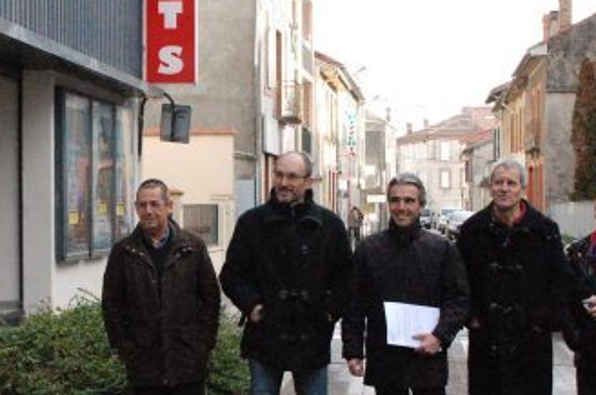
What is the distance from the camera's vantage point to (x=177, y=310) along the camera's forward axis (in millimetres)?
6990

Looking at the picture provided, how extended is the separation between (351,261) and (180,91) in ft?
77.3

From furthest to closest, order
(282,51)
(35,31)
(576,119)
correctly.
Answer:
1. (576,119)
2. (282,51)
3. (35,31)

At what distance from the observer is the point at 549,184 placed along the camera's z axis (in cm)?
4915

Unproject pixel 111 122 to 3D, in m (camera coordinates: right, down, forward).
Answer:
(-2.42, -0.97, 17.40)

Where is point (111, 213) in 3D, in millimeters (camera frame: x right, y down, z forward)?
(-2393, 210, 17212)

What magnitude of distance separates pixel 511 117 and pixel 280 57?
96.1 feet

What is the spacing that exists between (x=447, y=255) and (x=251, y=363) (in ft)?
3.88

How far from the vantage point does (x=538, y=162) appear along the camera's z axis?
51.0 metres

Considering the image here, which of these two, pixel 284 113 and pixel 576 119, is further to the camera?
pixel 576 119

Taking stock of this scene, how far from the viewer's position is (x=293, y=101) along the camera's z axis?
3912 centimetres

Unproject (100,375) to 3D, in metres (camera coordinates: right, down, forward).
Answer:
(-1.17, 1.06, 7.92)

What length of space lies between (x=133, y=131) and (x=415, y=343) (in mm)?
12269

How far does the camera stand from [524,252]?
6803 millimetres

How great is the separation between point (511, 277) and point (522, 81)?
50687 millimetres

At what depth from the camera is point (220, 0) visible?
3142cm

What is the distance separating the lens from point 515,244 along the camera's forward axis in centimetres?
682

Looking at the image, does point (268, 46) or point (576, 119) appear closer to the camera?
point (268, 46)

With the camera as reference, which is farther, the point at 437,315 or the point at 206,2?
the point at 206,2

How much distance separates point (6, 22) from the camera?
38.7 feet

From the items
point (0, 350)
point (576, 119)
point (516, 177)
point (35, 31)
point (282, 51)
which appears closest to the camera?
point (516, 177)

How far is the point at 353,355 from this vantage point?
682 cm

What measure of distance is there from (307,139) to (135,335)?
120 ft
